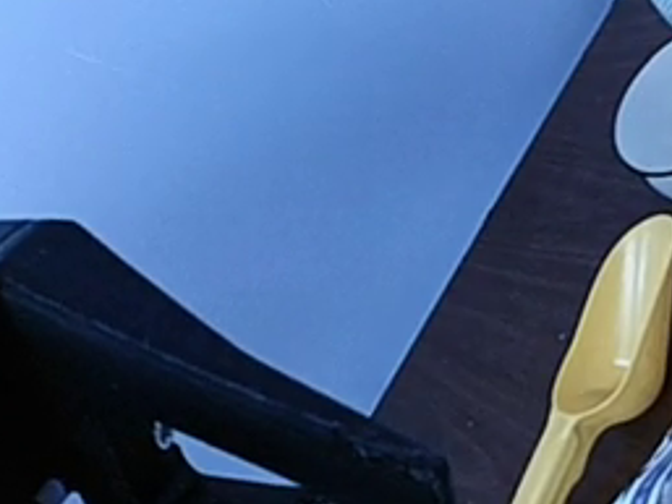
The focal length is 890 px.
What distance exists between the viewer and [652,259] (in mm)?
444

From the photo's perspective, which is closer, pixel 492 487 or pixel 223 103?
pixel 492 487

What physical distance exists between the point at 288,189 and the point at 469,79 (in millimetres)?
182

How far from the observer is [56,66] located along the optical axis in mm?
603

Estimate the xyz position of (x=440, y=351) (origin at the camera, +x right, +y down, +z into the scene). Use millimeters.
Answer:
(76, 73, 648)

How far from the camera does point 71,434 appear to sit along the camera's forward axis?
14.5 centimetres

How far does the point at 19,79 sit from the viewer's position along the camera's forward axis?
594 mm

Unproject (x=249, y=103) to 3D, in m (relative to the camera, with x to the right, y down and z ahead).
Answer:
(-0.066, -0.111, 0.662)

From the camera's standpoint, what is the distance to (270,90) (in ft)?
2.19

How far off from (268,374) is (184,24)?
551 millimetres

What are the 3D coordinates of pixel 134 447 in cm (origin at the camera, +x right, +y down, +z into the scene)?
(-3.5, 3.3, 14.7)

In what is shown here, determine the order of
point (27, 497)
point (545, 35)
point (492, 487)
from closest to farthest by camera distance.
point (27, 497) < point (492, 487) < point (545, 35)

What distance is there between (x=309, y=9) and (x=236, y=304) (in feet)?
0.76

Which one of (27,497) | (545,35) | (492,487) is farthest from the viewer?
(545,35)

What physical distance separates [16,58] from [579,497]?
466mm

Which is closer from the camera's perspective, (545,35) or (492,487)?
(492,487)

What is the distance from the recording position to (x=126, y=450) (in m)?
0.14

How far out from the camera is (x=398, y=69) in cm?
70.5

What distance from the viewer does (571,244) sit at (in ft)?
1.94

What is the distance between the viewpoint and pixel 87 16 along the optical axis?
0.60 metres

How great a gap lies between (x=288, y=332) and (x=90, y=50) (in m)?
0.26

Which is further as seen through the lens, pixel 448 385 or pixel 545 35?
pixel 545 35
